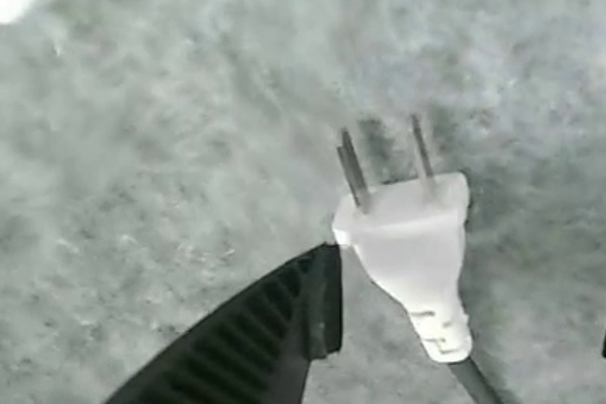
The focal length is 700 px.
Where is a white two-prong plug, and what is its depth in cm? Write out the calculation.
Position in the image: (404, 227)
Edge pixels: (337, 242), (464, 239)
Apparent span = √((464 − 337)² + (242 − 239)²) = 127 px
True span ≈ 2.4 cm
Depth = focal length × true span ÷ apparent span = 700 × 2.4 ÷ 127 = 13.2 cm
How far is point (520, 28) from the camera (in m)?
0.12
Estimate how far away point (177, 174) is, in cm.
14.0
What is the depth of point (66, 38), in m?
0.13
